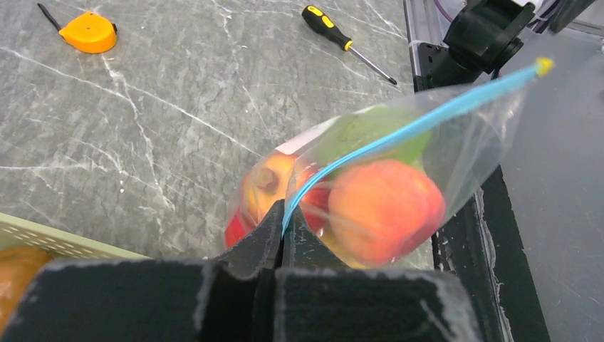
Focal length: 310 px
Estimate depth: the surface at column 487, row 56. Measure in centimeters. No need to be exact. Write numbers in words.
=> Thirty-nine centimetres.
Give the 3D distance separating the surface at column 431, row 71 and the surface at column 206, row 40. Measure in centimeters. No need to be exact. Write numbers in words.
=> Thirty-six centimetres.
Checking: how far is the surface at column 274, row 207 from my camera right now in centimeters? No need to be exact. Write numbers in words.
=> Thirteen centimetres.
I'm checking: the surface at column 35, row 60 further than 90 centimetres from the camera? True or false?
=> False.
